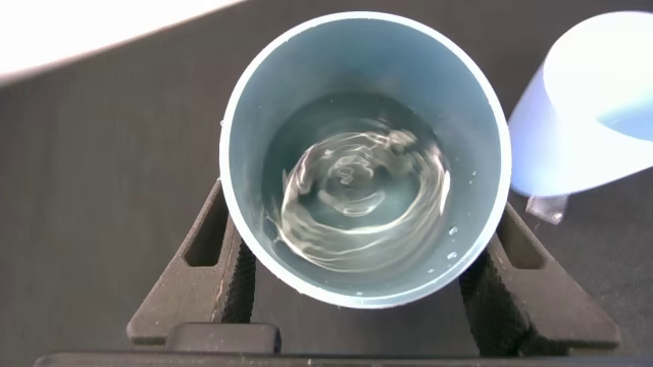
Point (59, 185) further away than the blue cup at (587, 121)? Yes.
